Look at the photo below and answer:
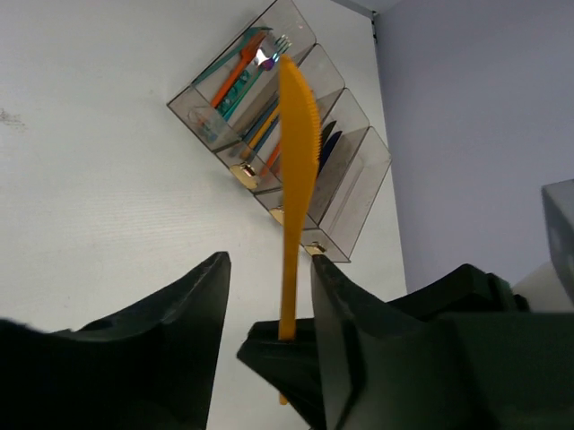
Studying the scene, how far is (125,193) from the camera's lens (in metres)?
0.369

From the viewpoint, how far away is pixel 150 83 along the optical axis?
39.6 centimetres

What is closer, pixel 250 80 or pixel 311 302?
pixel 250 80

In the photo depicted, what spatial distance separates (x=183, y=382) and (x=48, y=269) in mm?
305

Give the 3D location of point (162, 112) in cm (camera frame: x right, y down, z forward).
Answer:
(-13.9, -12.5, 40.3)

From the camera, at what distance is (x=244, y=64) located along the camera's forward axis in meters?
0.471

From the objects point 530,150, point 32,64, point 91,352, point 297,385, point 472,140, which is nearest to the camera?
point 91,352

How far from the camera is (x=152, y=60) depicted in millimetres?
400

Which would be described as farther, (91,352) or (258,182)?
(258,182)

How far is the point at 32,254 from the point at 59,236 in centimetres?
2.7

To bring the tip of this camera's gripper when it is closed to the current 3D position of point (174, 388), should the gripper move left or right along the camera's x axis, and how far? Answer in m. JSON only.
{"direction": "left", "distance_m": 0.018}

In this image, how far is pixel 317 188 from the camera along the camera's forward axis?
0.540 meters

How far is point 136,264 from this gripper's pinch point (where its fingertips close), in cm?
27.0

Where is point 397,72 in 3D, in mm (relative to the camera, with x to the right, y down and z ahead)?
(241, -314, 733)

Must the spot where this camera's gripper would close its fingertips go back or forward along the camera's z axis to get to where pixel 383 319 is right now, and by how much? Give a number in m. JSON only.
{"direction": "back", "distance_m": 0.072}

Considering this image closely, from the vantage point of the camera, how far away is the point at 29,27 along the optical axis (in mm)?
324

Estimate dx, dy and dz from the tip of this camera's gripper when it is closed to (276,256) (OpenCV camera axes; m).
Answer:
(-0.004, 0.034, 0.349)

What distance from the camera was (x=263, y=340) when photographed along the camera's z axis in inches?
7.10

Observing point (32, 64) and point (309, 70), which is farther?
point (309, 70)

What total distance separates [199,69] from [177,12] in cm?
7.0

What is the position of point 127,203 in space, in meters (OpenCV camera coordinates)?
(-0.165, -0.018, 0.370)

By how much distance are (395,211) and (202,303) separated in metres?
0.664

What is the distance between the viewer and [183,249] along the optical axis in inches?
16.04

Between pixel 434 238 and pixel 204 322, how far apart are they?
0.695 m

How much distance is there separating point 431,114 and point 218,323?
694 mm

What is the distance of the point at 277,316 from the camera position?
0.491 metres

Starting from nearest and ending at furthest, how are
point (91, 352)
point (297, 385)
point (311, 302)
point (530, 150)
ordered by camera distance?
point (91, 352), point (297, 385), point (311, 302), point (530, 150)
